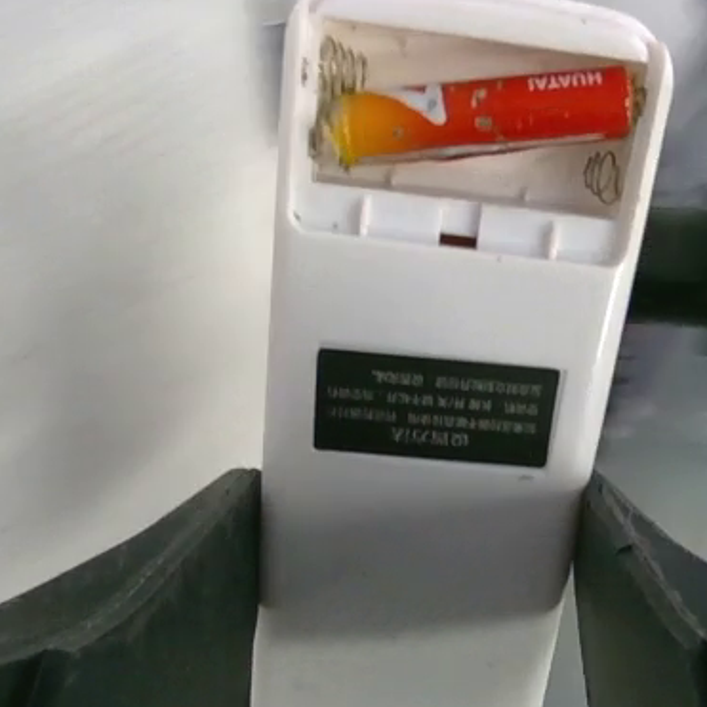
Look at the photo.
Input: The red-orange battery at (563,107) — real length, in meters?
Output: close to 0.044 meters
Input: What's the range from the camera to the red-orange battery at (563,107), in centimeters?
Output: It's 11.5 centimeters away.
